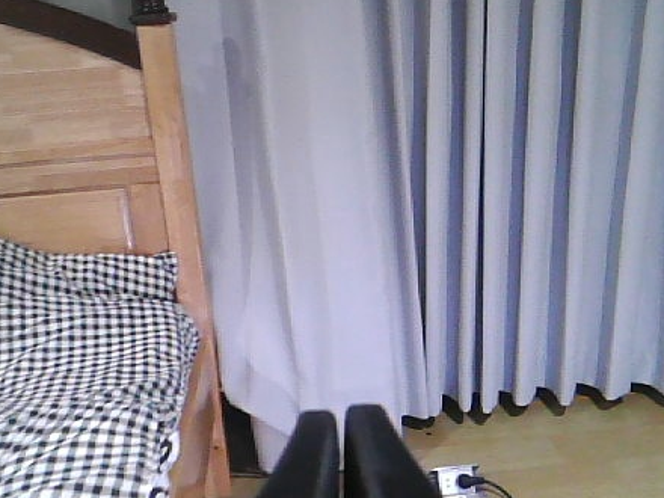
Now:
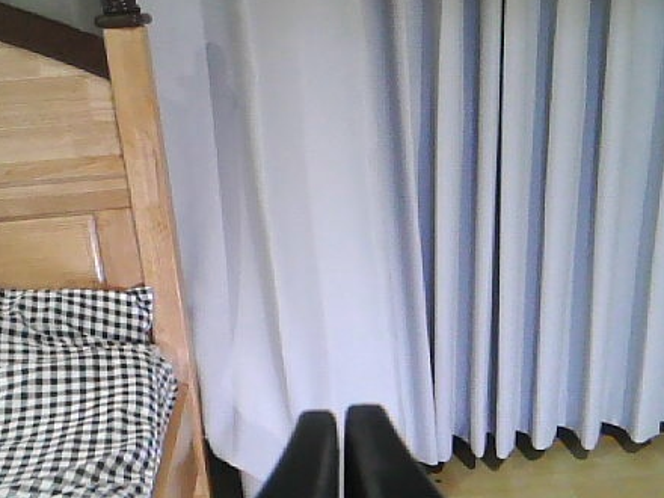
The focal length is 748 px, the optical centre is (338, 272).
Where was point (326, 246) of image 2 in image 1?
[328, 218]
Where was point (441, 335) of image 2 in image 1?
[431, 301]
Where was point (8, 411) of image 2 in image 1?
[58, 350]
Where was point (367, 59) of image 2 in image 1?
[365, 52]
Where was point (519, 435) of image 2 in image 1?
[502, 394]
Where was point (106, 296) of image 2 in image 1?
[136, 260]
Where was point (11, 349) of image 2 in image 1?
[58, 301]
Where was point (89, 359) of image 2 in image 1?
[125, 310]
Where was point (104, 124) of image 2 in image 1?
[136, 109]
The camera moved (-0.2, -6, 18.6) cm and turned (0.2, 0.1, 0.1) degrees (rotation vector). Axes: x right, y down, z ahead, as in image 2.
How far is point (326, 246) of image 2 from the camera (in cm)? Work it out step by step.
In image 1: (328, 218)
Lens distortion: small
With the camera's turn undone = (328, 218) rotated by (-0.2, -0.1, -0.1) degrees = (327, 221)
Shift in y = 221 - 246 = -25 px
Pixels from centre = 221 - 272 = -51 px
Depth = (focal length * move down - pixels from centre * move ahead) / shift = (748 * (-6) - (-51) * 18.6) / (-25) = (-4488 - (-948.6)) / (-25) = -3539.4 / (-25) = 141.6 cm
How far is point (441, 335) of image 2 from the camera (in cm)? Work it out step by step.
In image 1: (431, 301)
Lens distortion: small
With the camera's turn undone = (431, 301) rotated by (-0.2, -0.1, -0.1) degrees = (430, 303)
Shift in y = 303 - 335 = -32 px
Pixels from centre = 303 - 272 = 31 px
Depth = (focal length * move down - pixels from centre * move ahead) / shift = (748 * (-6) - 31 * 18.6) / (-32) = (-4488 - 576.6) / (-32) = -5064.6 / (-32) = 158.3 cm
